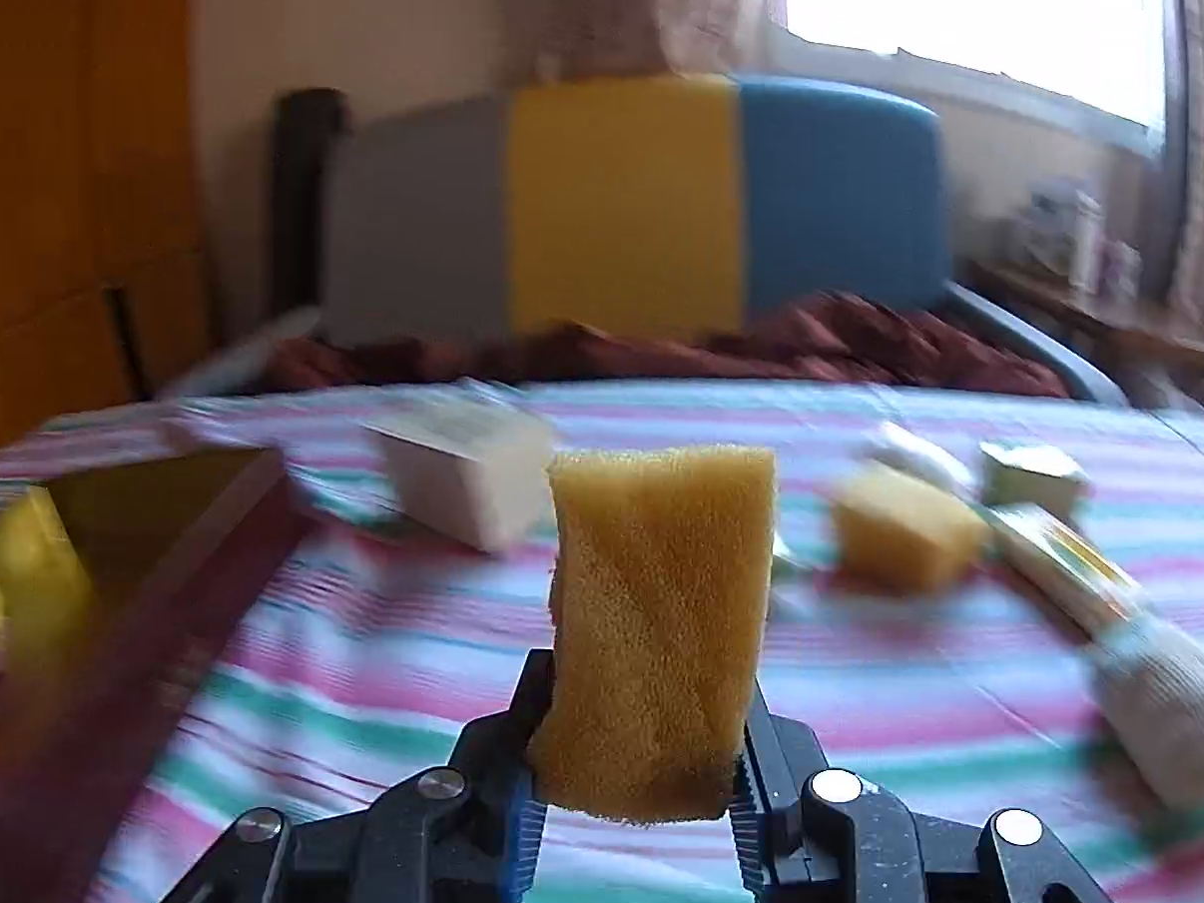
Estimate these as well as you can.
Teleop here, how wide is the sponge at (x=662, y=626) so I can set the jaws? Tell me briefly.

Somewhere near 1.3 inches.

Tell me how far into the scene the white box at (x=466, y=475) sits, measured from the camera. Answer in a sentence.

The white box at (x=466, y=475) sits about 10.4 inches away.

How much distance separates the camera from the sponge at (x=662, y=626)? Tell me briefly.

3.6 inches or so.

